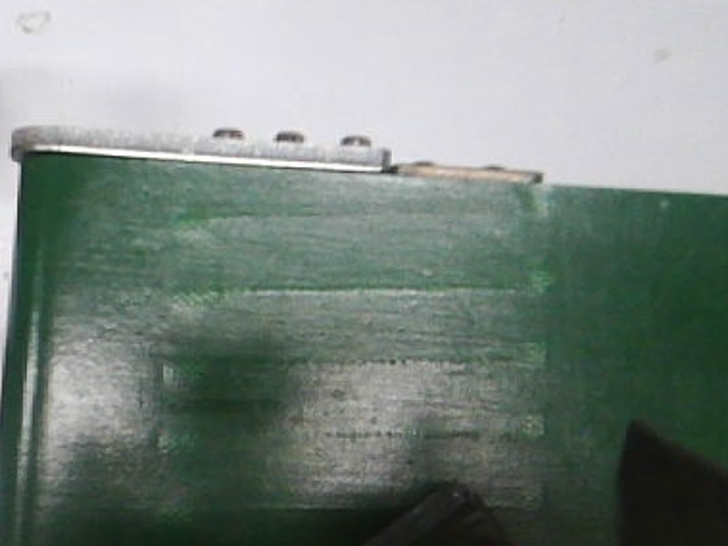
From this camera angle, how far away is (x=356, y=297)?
0.198 metres

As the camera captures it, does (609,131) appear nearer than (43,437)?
No

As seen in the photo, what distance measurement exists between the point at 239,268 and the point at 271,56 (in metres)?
0.100

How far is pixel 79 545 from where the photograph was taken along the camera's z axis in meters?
0.185

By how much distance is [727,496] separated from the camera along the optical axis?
0.086m

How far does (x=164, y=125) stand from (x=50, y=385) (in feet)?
0.338

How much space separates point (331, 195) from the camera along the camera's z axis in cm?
19.9

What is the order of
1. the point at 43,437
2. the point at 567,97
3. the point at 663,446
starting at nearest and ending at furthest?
the point at 663,446, the point at 43,437, the point at 567,97

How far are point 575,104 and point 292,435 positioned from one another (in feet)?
0.469

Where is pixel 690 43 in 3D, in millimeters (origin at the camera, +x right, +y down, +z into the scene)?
(94, -67, 289)

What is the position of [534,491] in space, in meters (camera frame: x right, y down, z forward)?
(0.035, 0.045, 0.198)

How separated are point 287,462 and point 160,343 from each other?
0.118 ft

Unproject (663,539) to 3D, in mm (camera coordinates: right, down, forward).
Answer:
(29, 26, 95)

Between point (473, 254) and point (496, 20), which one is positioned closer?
point (473, 254)

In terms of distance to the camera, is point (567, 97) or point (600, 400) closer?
point (600, 400)

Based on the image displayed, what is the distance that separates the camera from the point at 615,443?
0.201m

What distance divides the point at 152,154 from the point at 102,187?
0.041 ft

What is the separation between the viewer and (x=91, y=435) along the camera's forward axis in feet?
0.618

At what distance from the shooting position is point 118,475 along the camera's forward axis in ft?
0.617

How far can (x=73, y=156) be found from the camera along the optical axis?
193 mm

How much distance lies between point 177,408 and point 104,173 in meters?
0.051

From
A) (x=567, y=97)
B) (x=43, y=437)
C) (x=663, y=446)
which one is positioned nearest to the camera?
(x=663, y=446)

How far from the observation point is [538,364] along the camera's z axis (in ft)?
0.661
